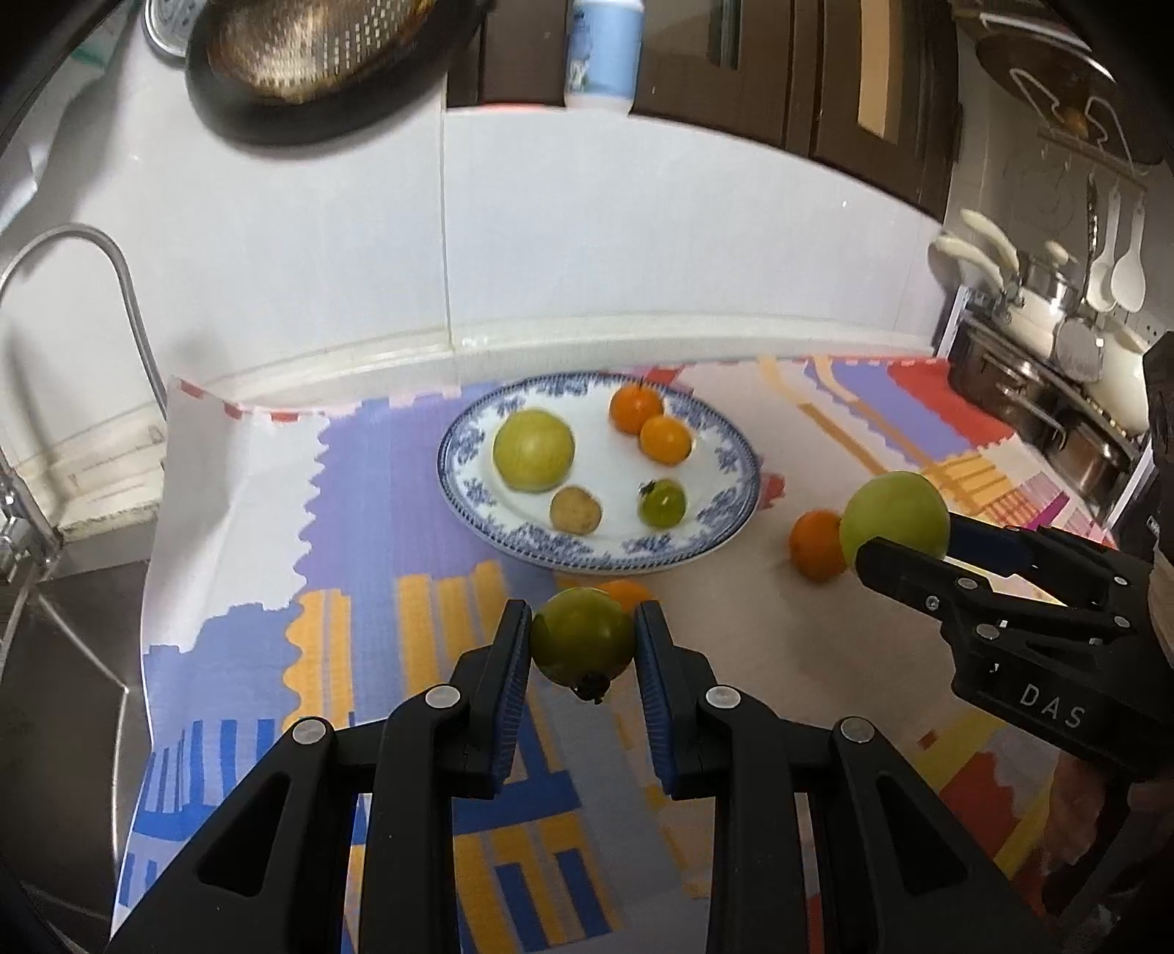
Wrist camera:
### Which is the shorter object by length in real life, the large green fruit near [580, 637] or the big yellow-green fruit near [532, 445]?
the large green fruit

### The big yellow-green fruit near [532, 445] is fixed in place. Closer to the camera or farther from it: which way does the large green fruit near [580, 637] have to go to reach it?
farther

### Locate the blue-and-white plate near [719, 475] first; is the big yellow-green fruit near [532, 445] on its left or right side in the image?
left

